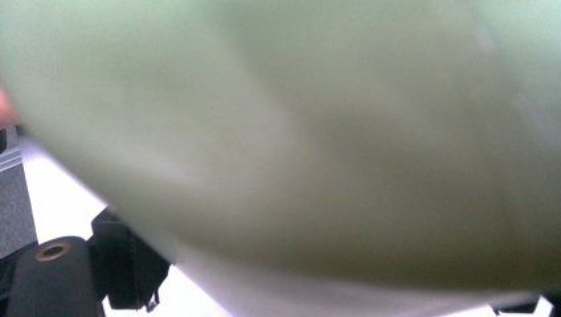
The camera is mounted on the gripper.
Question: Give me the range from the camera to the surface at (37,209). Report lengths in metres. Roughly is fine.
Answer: Approximately 0.24 metres.

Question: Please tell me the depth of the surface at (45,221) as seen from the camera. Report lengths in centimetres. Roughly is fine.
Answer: The camera is 23 centimetres from the surface at (45,221).

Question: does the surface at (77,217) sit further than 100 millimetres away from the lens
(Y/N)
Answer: Y

